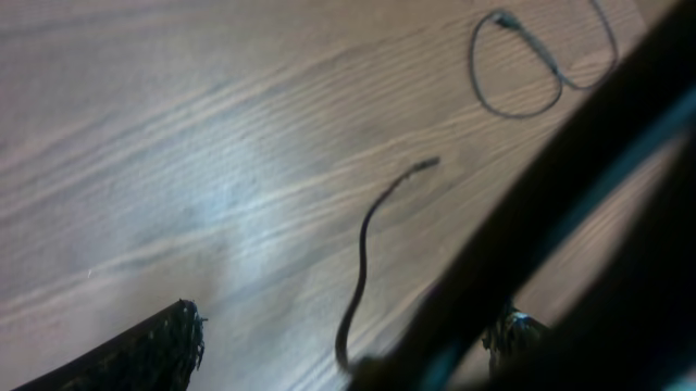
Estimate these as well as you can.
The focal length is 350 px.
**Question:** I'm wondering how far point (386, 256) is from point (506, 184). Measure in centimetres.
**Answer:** About 20.3 centimetres.

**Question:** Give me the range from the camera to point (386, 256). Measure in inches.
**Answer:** About 15.2 inches.

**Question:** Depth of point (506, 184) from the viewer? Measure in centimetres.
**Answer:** About 46.7 centimetres.

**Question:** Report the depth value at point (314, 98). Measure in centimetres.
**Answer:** About 38.4 centimetres.

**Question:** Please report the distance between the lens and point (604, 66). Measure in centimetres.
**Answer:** About 59.2 centimetres.

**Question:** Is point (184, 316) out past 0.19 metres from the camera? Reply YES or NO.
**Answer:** NO.

